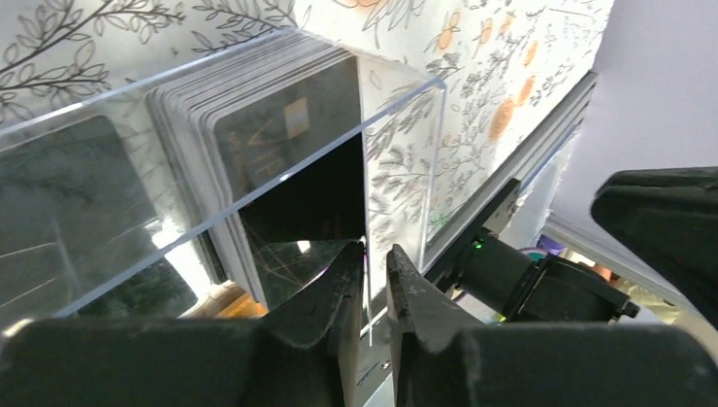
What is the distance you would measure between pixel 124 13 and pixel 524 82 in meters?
0.31

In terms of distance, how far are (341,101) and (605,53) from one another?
20.07 inches

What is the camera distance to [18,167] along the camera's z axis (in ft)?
0.35

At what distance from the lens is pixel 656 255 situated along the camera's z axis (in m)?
0.10

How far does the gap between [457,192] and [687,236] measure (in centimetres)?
25.5

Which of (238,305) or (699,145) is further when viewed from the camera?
(699,145)

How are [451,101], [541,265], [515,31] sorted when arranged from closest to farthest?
[451,101] < [515,31] < [541,265]

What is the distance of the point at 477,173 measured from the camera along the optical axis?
36.1cm

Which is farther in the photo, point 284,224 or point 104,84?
point 284,224

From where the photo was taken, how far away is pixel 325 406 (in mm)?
62

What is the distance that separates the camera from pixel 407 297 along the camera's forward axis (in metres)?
0.09

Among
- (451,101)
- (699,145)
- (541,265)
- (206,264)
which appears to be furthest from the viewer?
(699,145)

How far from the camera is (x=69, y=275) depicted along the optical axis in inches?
4.76

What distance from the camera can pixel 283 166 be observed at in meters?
0.13

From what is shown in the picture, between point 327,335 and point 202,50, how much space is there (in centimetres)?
9.9

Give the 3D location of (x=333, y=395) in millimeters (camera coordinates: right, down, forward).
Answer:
(-4, 31, 68)

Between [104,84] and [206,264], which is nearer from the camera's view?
[104,84]

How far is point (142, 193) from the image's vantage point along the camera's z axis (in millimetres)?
125

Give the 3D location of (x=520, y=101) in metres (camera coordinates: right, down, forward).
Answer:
(0.142, -0.090, 0.358)

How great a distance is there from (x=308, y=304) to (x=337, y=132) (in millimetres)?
63

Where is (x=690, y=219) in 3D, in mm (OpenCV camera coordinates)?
(75, 4, 90)

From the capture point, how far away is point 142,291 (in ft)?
0.50

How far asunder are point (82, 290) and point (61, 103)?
54 millimetres
